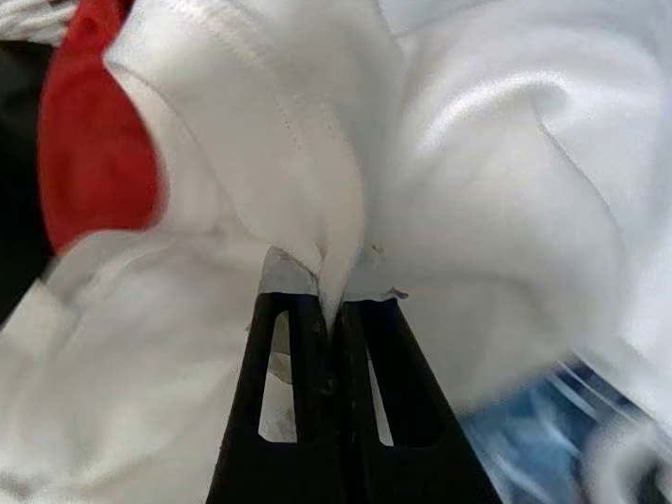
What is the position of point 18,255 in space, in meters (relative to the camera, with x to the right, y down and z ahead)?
(-0.113, 0.001, 0.204)

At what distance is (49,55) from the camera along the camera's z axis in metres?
0.222

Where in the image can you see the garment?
[491,175]

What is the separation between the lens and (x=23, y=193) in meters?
0.220

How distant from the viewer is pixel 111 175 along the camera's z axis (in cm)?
19.2

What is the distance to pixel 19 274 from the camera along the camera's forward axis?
20.1 cm

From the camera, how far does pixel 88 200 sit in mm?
197

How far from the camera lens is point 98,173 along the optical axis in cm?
19.6

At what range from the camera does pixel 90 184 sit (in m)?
0.198

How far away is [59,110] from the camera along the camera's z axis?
0.206 m
